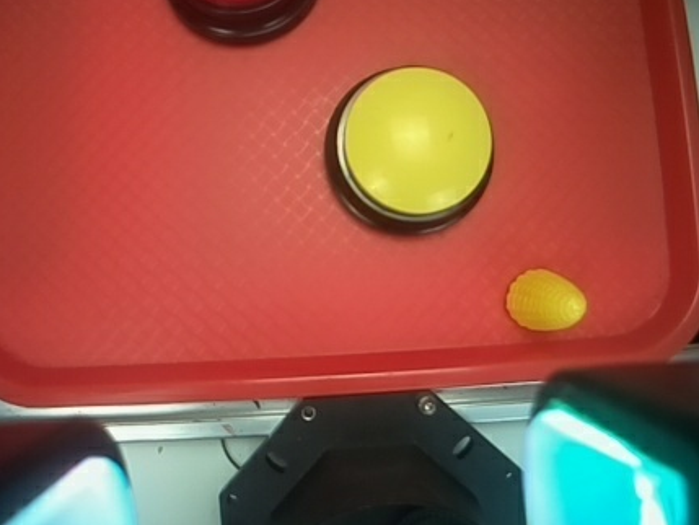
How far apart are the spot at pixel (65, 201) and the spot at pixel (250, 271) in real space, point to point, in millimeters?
Straight line: 104 millimeters.
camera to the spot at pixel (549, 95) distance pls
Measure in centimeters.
It's 29.3 centimeters away.
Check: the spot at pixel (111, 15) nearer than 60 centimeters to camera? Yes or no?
Yes.
